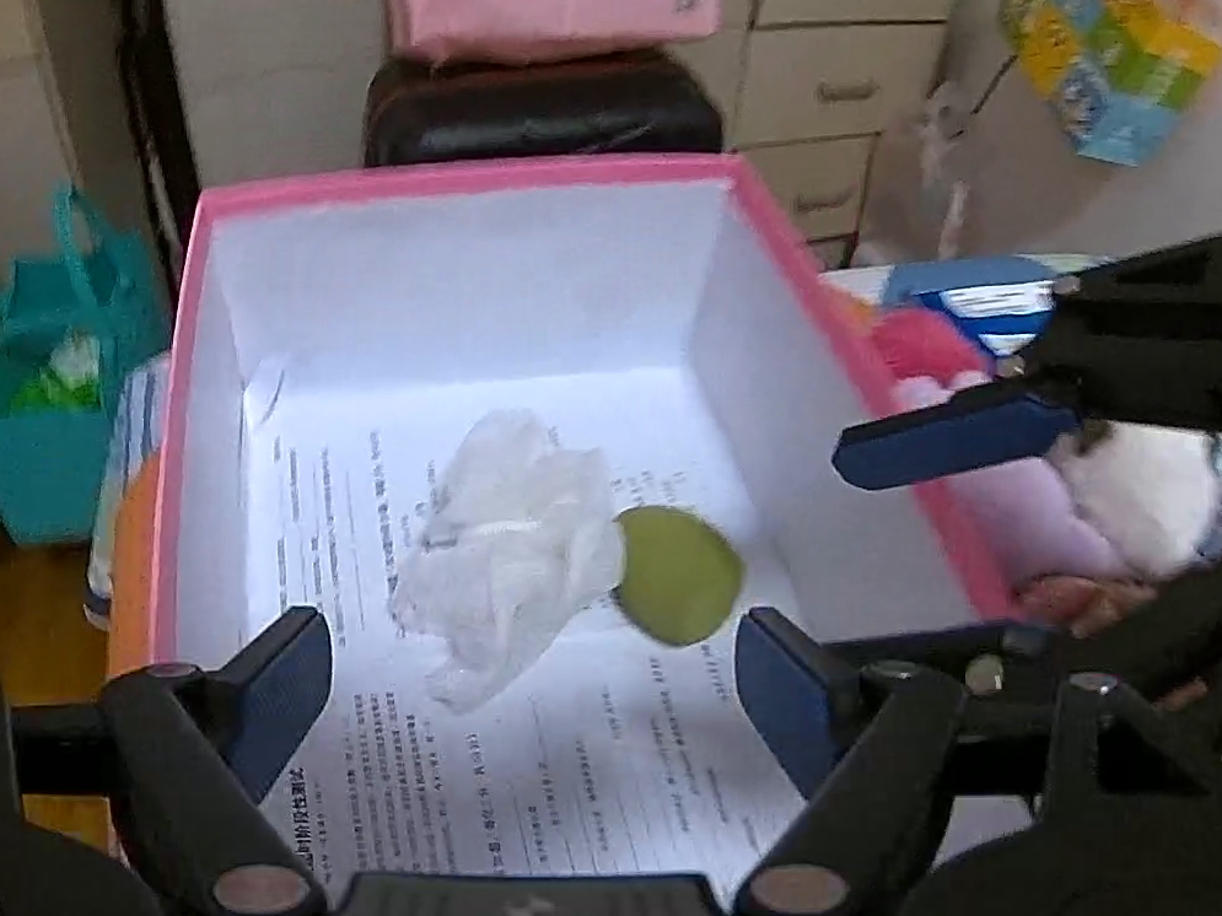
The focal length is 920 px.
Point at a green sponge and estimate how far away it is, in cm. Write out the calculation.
Position in the image: (681, 570)
Opposite edges: (678, 645), (681, 510)
Size in the image = √((681 - 678)² + (645 - 510)²) = 135 px
Physical size ≈ 4.7 cm
Depth = focal length × physical size / size in the image = 920 × 4.7 / 135 = 32.0 cm
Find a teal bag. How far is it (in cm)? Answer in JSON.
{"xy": [38, 458], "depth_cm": 82.0}
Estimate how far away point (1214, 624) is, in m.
0.108
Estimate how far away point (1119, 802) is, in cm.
6.3
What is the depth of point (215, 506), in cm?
28.2
